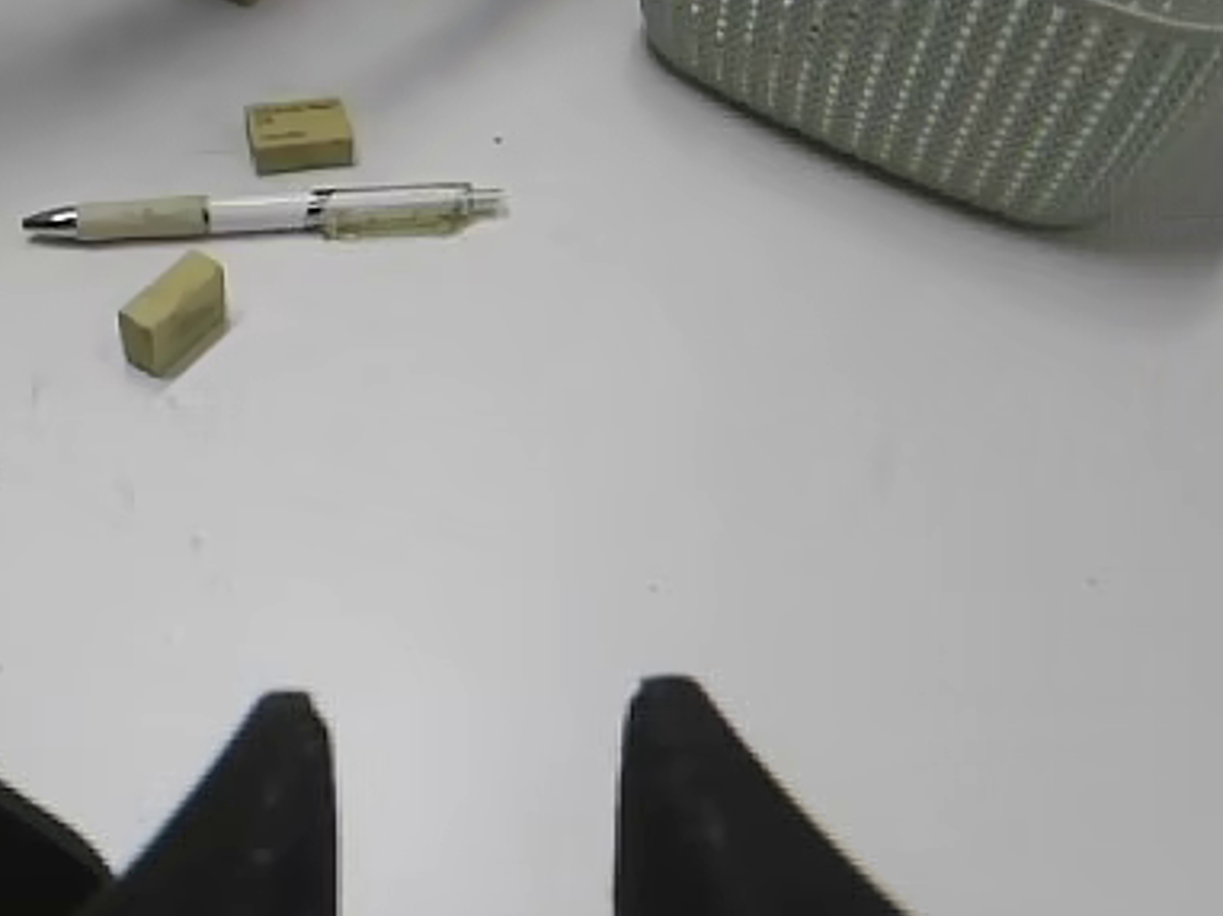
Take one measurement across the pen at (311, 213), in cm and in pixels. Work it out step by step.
True span ≈ 14.6 cm
Edge pixels: (23, 226), (503, 205)
Span in the image = √((503 − 23)² + (226 − 205)²) = 480 px
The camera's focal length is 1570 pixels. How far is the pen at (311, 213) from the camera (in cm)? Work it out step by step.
Depth = focal length × true span ÷ span in the image = 1570 × 14.6 ÷ 480 = 47.8 cm
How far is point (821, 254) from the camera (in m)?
0.49
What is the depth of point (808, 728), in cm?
38.8
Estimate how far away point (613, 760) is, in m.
0.38
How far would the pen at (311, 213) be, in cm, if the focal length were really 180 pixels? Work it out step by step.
Depth = focal length × true span ÷ span in the image = 180 × 14.6 ÷ 480 = 5.5 cm
